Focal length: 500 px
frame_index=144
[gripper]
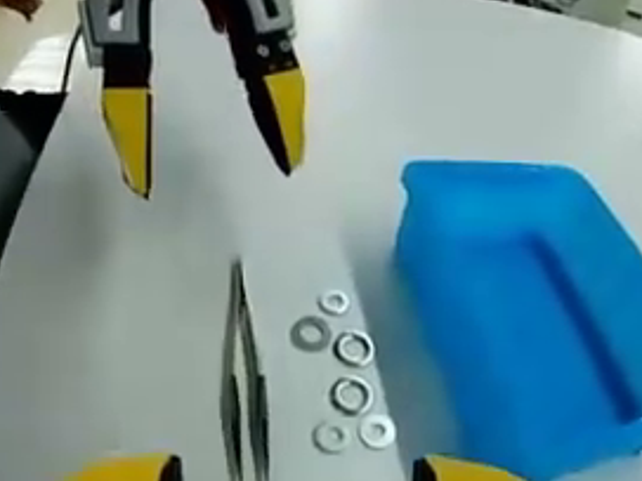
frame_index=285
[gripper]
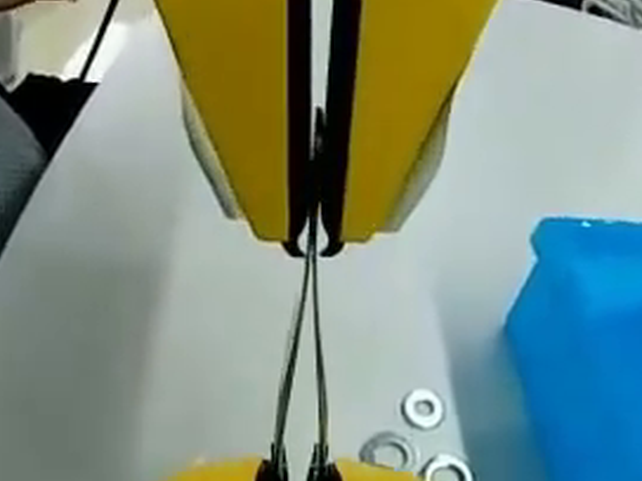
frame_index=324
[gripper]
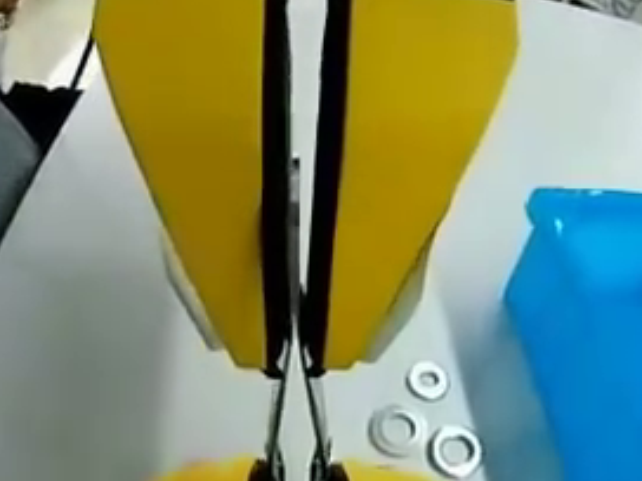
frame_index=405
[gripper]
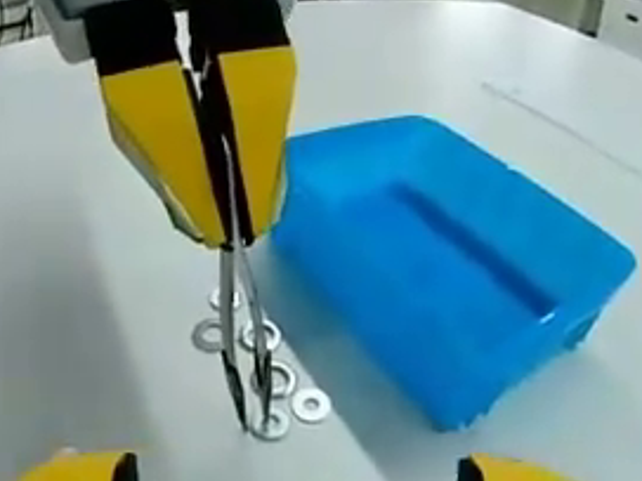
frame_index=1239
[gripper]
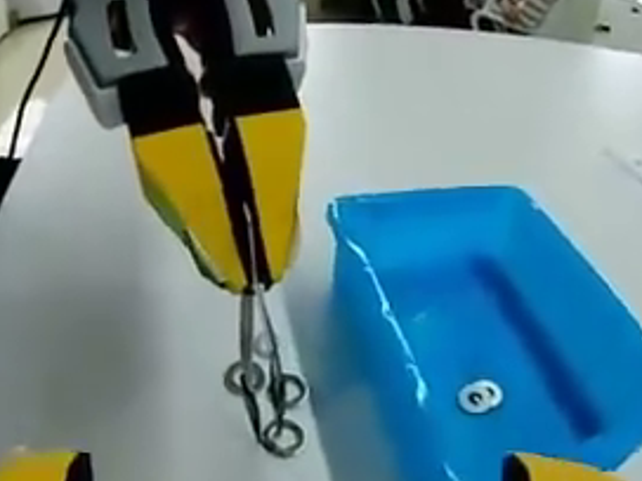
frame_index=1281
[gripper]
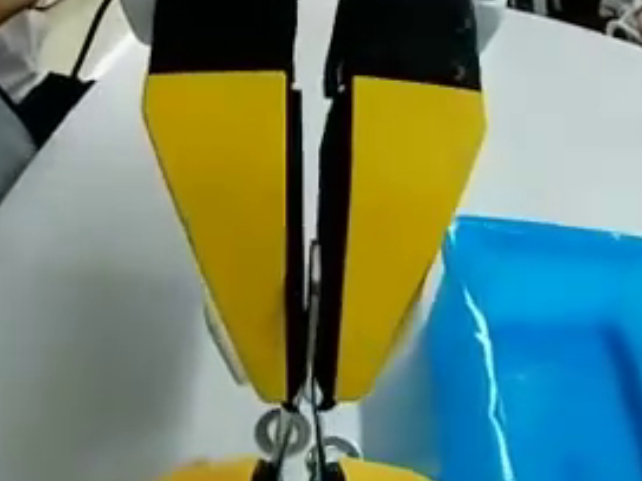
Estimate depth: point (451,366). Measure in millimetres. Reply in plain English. Estimated at 166 millimeters.
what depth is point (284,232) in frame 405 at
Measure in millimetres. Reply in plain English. 260 millimeters, roughly.
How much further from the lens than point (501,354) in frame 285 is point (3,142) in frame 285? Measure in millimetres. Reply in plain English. Approximately 32 millimeters.
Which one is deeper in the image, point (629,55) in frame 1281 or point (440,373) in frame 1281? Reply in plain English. Point (629,55) in frame 1281, by depth.
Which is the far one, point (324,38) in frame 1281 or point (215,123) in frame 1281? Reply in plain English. It would be point (324,38) in frame 1281.
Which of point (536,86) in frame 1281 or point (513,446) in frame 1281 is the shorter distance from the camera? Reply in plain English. Looks like point (513,446) in frame 1281.
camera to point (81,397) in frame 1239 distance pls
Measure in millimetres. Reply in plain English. Around 207 millimeters.
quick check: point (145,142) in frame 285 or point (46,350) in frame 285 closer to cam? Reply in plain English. Should be point (46,350) in frame 285.
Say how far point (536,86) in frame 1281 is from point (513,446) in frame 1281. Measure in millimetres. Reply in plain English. About 378 millimeters, straight-line.
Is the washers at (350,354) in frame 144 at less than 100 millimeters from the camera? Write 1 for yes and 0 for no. 0
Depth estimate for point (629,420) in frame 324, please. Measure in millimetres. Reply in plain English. Estimated at 115 millimeters.
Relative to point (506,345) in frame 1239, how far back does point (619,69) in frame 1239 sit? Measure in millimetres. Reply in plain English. Around 535 millimeters deeper.
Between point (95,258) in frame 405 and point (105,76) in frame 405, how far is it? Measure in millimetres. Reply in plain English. Straight line: 172 millimeters.
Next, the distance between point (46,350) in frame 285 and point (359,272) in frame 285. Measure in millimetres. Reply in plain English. About 134 millimeters.
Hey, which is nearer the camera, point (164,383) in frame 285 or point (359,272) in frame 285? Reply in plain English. The closer one is point (164,383) in frame 285.
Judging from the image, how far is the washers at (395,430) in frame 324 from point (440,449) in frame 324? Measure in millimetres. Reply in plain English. It comes to 17 millimeters.
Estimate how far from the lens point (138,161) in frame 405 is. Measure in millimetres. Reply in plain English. Roughly 115 millimeters.
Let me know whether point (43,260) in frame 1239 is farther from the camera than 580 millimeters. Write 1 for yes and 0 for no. 0
